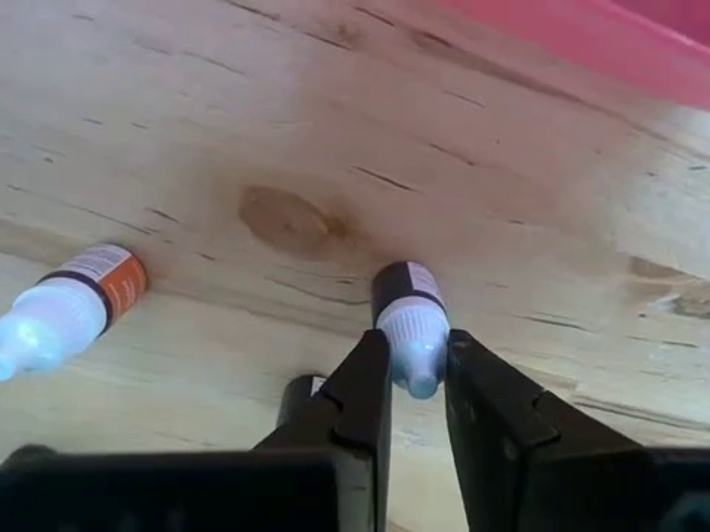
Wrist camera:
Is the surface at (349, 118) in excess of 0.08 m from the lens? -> Yes.
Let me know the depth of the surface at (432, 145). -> It's 12.5 cm away.
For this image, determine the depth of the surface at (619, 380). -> It's roughly 14.9 cm from the lens.
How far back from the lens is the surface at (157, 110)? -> The depth is 12.3 cm.
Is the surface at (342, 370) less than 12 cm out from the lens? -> Yes.
